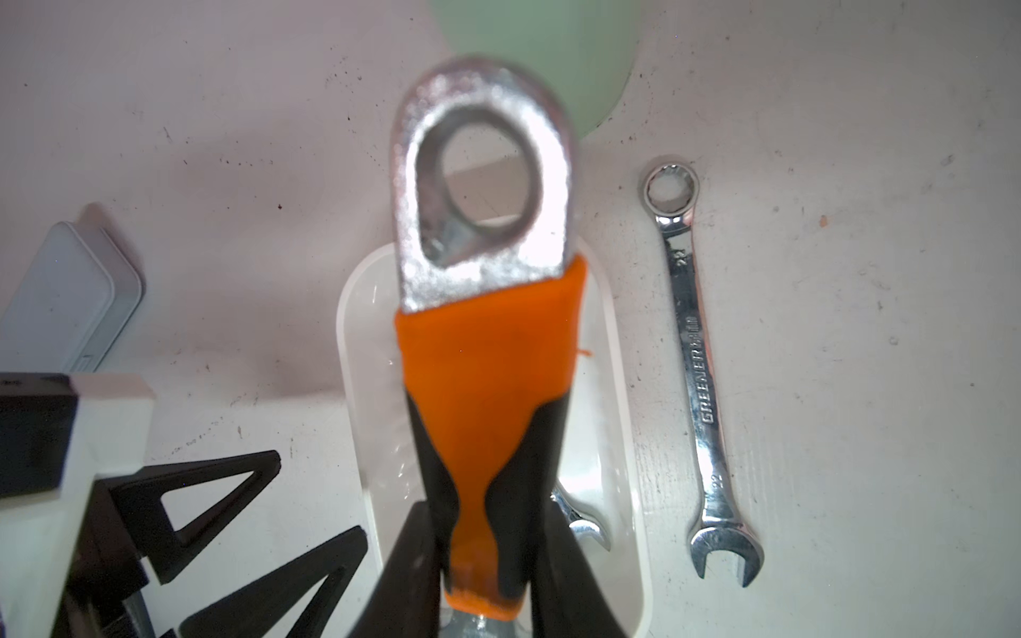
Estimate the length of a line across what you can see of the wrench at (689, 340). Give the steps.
Actual size ~ 24.3 cm
Opposite edges: (658, 164), (726, 550)
Size in the image = sqrt((726 - 658)**2 + (550 - 164)**2) = 392 px
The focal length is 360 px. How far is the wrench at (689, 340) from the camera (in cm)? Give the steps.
Depth = focal length * actual size / size in the image = 360 * 24.3 / 392 = 22.3 cm
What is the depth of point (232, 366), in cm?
32.2
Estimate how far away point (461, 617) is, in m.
0.06
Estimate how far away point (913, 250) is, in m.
0.21
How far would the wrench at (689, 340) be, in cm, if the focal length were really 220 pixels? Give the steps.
Depth = focal length * actual size / size in the image = 220 * 24.3 / 392 = 13.6 cm
